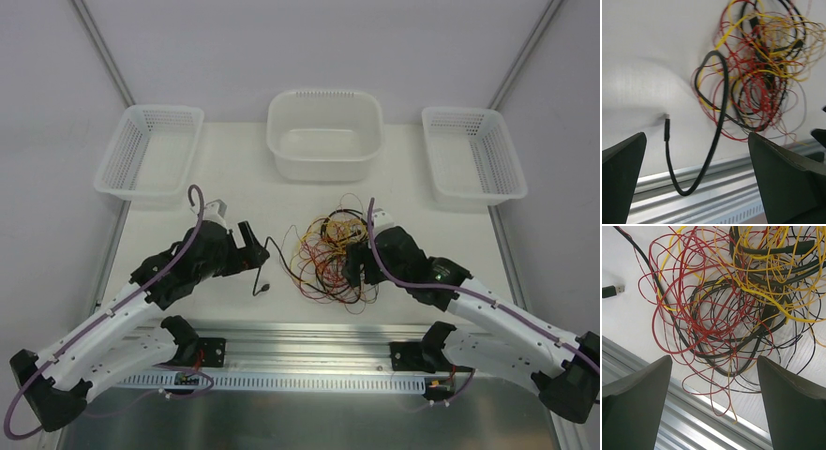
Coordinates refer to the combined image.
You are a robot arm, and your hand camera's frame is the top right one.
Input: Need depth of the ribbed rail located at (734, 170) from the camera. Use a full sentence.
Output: In camera coordinates, the ribbed rail located at (734, 170) has a depth of 395 millimetres.
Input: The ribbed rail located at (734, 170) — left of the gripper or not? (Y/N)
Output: N
